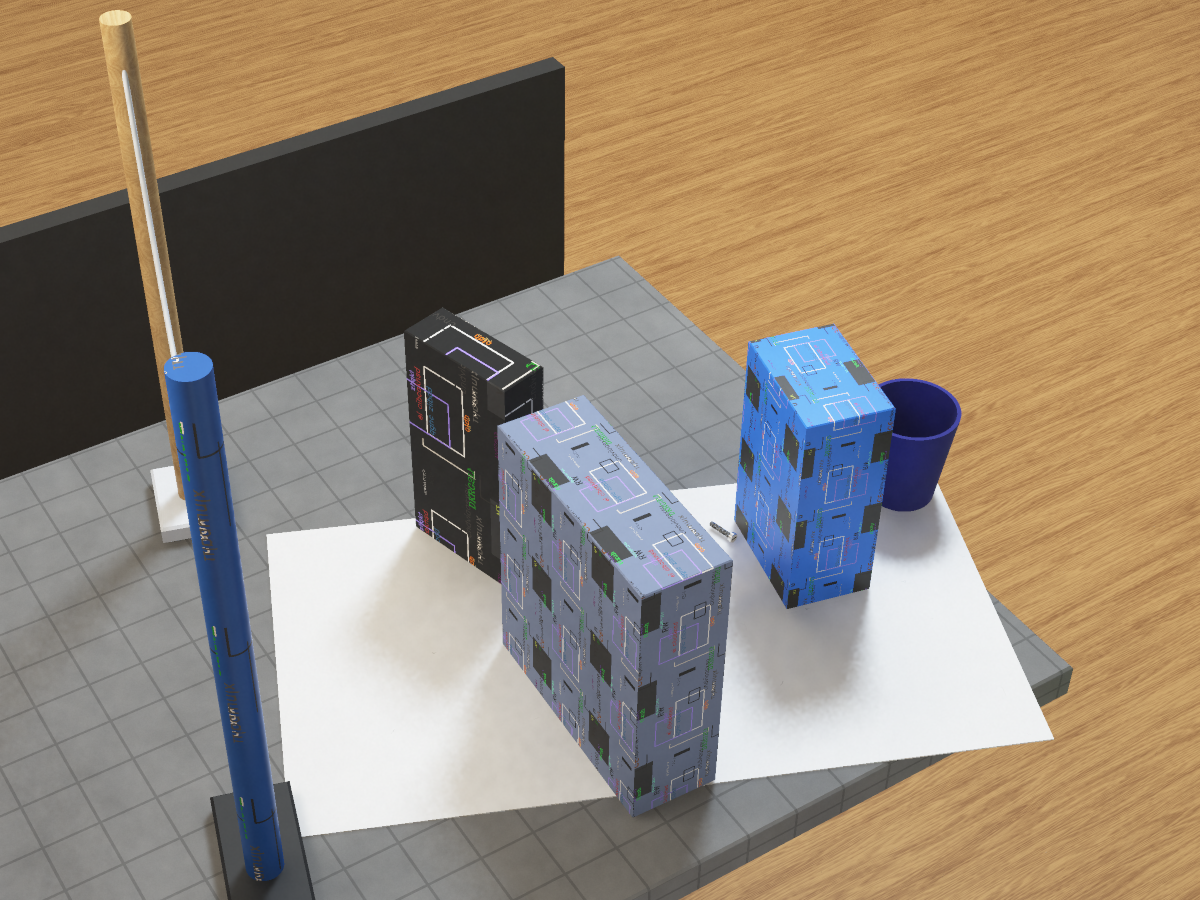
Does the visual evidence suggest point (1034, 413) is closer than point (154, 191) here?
No

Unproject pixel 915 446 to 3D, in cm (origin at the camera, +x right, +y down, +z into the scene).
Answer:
(22.5, -0.2, 142.2)

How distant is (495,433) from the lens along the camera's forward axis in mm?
1321

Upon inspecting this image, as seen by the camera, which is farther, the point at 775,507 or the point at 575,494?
the point at 775,507

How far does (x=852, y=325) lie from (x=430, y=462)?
1699mm

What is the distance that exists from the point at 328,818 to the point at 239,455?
1.186ft

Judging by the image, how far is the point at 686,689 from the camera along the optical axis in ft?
3.95

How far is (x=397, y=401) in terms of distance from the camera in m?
1.57

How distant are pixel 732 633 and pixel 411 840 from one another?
27.6cm

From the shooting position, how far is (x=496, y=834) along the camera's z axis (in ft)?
4.09

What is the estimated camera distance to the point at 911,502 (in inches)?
57.84

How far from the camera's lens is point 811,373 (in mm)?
1331

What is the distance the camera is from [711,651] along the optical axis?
1194 millimetres

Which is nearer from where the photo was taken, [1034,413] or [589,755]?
[589,755]

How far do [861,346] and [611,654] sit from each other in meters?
1.84

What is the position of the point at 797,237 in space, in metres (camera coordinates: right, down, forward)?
(0.315, -0.339, 3.182)

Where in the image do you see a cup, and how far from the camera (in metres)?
(918, 456), 1.430 metres

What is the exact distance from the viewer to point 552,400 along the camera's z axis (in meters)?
1.57
